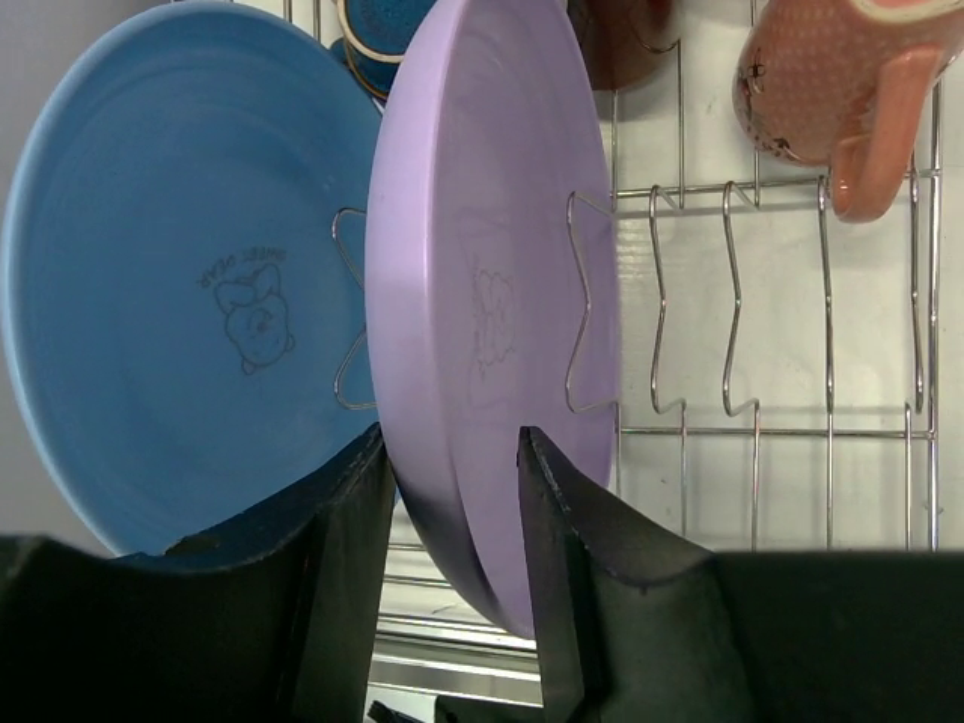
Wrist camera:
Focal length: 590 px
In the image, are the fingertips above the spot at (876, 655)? Yes
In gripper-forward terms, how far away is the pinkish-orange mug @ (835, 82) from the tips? 11.1 centimetres
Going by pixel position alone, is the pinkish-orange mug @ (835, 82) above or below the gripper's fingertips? Above
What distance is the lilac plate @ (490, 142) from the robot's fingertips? 9.1 centimetres
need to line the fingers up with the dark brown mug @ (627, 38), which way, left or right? Right
